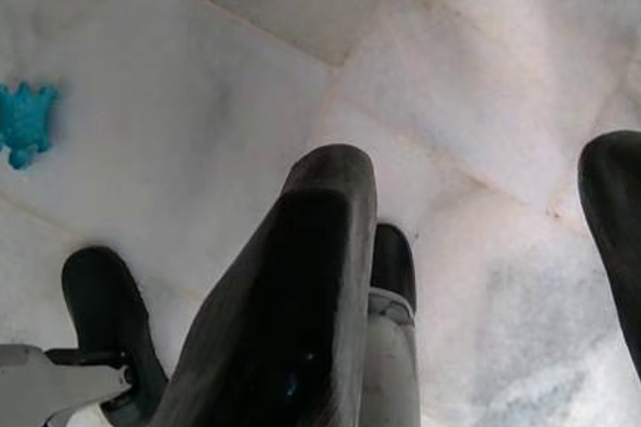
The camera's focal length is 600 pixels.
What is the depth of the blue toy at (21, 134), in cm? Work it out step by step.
True span ≈ 9.2 cm
Edge pixels: (20, 169), (23, 83)
Span in pixels = √((23 - 20)² + (169 - 83)²) = 86 px
Distance from the camera = focal length · true span / span in pixels = 600 · 9.2 / 86 = 64.2 cm
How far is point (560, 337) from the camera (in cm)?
63.8
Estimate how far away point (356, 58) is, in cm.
66.7
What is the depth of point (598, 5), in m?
0.684
